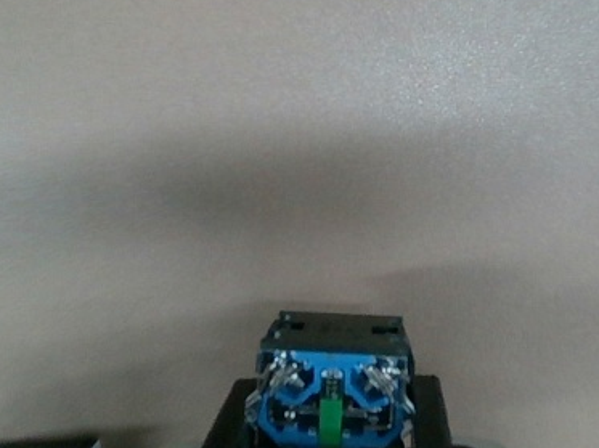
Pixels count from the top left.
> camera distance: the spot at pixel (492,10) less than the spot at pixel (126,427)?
yes
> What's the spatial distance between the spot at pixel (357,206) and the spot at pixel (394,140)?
2.2 cm
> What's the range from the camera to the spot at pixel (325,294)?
18.9 cm
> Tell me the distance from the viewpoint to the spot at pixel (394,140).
17.9 cm
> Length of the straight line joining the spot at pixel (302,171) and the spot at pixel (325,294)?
3.8 cm
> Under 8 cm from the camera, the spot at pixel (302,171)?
no
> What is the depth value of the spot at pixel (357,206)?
18.4 cm
